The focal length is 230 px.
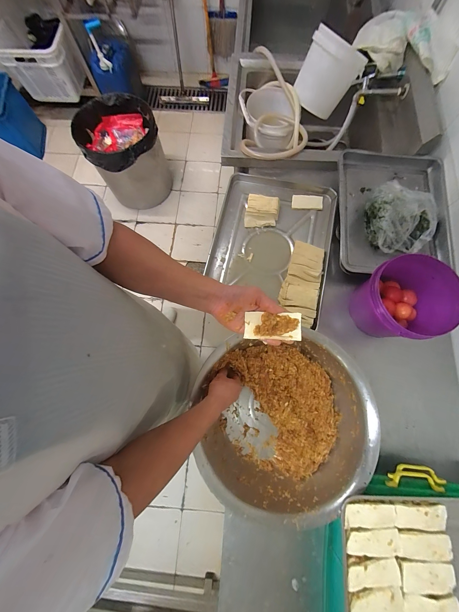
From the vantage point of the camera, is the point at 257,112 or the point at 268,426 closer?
the point at 268,426

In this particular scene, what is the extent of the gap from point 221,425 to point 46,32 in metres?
2.798

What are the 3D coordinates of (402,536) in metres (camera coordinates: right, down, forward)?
(0.383, 0.510, 0.508)

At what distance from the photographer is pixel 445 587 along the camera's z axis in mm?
491

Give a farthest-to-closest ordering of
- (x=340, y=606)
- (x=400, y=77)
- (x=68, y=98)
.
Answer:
(x=68, y=98)
(x=400, y=77)
(x=340, y=606)

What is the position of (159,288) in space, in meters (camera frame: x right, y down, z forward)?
(-0.135, -0.034, 0.440)

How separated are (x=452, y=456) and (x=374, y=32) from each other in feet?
4.970

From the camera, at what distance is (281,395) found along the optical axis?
66.1cm

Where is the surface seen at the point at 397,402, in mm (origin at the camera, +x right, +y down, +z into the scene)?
(544, 311, 741)

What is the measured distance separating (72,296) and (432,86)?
4.582 feet

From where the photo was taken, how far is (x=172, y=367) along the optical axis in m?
0.543

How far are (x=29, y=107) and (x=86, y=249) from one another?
2.358m

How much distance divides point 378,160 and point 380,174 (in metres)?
0.053

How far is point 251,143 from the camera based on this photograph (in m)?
0.957

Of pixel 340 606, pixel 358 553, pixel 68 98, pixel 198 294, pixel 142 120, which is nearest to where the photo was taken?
pixel 198 294

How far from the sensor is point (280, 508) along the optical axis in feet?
1.846

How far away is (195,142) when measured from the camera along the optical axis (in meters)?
1.854

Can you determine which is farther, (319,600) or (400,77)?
(400,77)

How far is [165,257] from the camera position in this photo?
1.473 ft

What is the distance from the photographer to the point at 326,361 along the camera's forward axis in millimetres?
677

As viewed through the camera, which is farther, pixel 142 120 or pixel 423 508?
pixel 142 120

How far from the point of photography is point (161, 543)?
1286 millimetres

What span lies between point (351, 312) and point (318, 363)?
21.9cm
